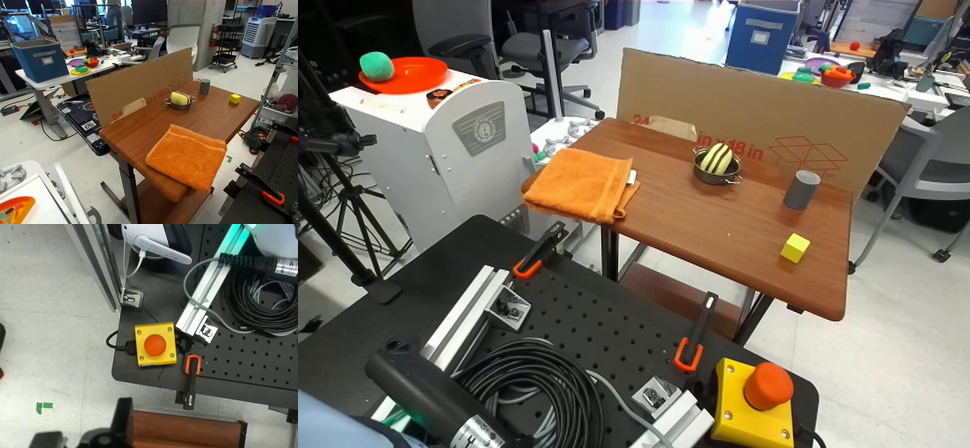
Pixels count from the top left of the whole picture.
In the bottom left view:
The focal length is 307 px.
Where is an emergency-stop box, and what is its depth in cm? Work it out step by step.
Location: (156, 343)
Edges: (154, 324), (157, 364)
Span in pixels = sqrt((157 - 154)^2 + (364 - 324)^2) = 40 px
Actual span: about 7.7 cm
Distance = focal length * actual span / span in pixels = 307 * 7.7 / 40 = 59.1 cm
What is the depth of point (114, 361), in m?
0.63
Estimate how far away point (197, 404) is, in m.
1.39
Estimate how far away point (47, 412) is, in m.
1.38
